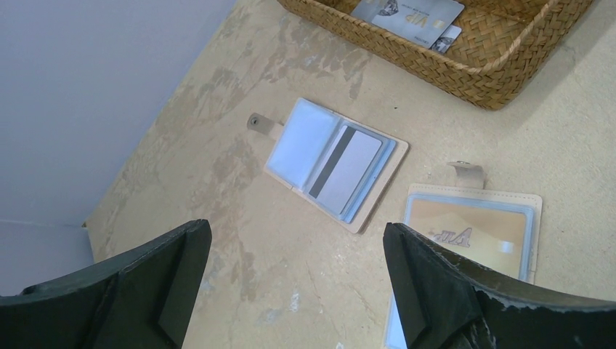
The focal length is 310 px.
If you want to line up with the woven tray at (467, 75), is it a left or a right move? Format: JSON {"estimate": "right"}
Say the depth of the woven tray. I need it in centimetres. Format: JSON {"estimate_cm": 24.3}
